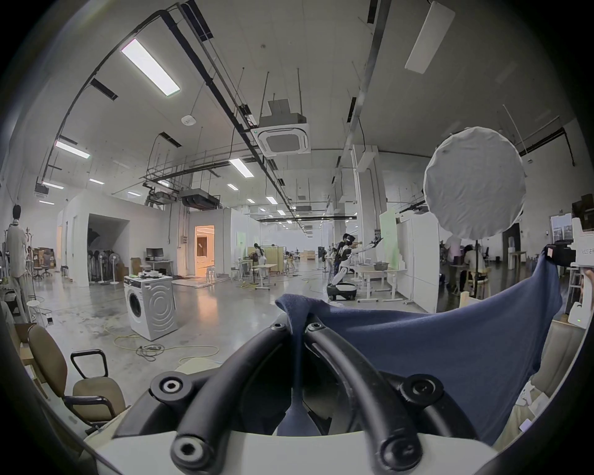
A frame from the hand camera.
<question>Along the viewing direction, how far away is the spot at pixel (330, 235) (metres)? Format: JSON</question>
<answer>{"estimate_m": 7.640}</answer>
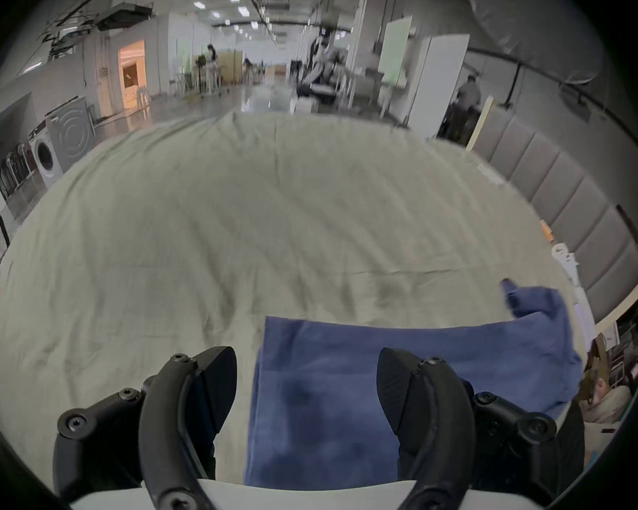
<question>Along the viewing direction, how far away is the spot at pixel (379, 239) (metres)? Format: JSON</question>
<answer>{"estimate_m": 0.269}</answer>
